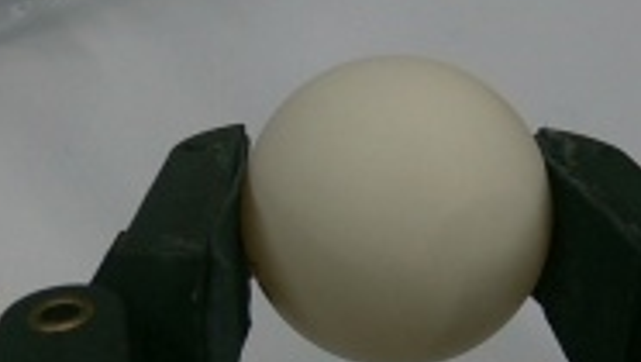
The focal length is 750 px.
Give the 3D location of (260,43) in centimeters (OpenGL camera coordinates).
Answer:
(-2.4, 5.5, -29.7)

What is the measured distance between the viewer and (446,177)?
8.1 cm

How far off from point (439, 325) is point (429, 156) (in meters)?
0.018

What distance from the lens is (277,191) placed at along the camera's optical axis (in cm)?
8.5

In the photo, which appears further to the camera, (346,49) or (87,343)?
(346,49)

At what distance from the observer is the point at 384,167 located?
3.21 inches

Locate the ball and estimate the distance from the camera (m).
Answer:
(394, 208), 0.080 m

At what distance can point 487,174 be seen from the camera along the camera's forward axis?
8.3 centimetres

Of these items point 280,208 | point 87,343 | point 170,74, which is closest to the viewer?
point 87,343

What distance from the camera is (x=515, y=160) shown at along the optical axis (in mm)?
85

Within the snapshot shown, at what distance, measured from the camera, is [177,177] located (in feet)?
0.291

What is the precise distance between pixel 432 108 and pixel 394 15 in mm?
235

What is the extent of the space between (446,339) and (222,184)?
3.1 cm

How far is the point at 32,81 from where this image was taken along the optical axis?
0.907 feet

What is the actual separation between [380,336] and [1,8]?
0.853ft

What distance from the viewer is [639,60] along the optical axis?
31.4 centimetres

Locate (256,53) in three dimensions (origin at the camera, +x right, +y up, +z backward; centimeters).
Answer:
(-2.5, 5.1, -29.5)

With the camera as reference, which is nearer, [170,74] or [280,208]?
[280,208]
